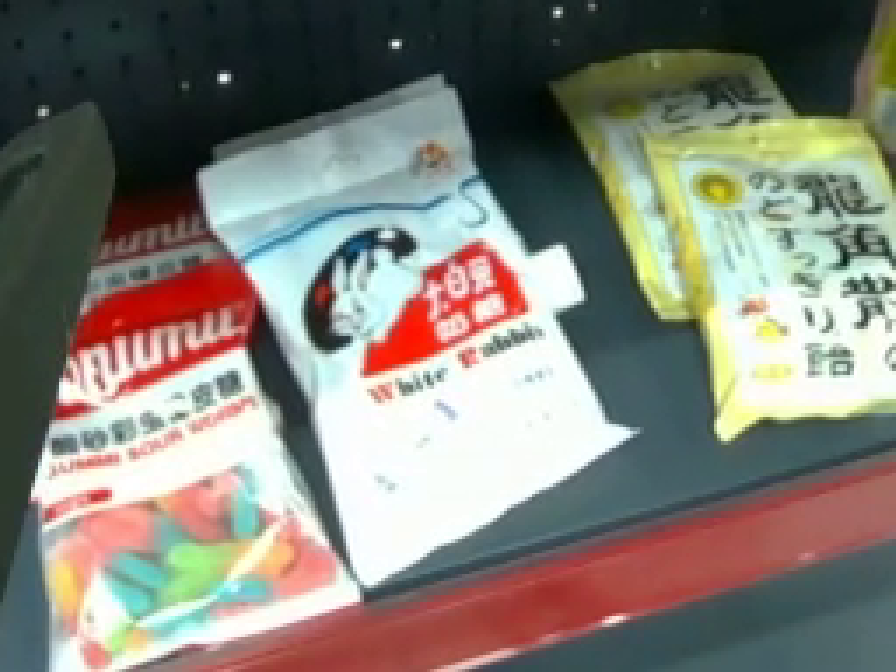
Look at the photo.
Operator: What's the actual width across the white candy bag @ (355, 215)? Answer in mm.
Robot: 124 mm
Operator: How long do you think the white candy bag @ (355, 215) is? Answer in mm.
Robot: 214 mm
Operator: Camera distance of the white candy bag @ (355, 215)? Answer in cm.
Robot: 57.1 cm
